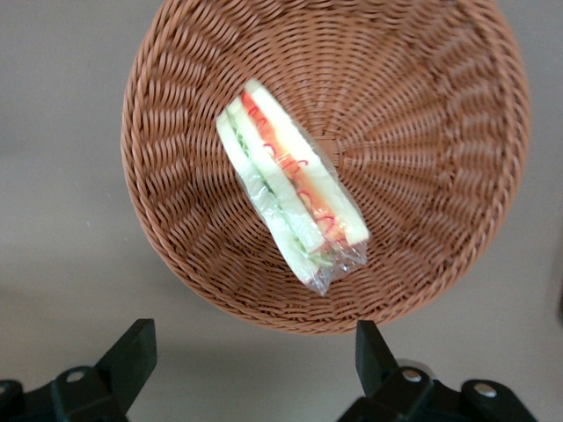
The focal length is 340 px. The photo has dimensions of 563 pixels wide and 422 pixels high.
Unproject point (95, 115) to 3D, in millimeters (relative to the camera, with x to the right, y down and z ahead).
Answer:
(-160, -85, 288)

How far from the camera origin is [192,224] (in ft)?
0.947

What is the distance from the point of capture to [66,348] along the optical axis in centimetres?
35.2

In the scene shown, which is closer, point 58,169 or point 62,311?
point 58,169

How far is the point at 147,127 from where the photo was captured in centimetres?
24.6

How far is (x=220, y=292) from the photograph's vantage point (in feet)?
0.912

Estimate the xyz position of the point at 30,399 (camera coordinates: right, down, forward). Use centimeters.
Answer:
(-7.5, 5.5, 10.1)

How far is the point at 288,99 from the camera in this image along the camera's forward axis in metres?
0.272

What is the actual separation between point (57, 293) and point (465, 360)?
424 millimetres

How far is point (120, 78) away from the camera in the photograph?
280mm

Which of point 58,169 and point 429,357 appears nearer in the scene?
point 58,169

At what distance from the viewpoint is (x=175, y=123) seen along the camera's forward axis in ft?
0.883

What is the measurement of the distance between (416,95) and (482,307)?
0.223 metres

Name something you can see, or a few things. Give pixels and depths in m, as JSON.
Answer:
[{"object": "sandwich", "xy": [290, 194], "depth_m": 0.204}]

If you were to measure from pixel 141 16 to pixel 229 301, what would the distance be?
0.238m

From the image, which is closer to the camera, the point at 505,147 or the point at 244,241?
the point at 505,147

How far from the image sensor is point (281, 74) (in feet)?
0.878

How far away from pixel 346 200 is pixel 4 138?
0.980 ft
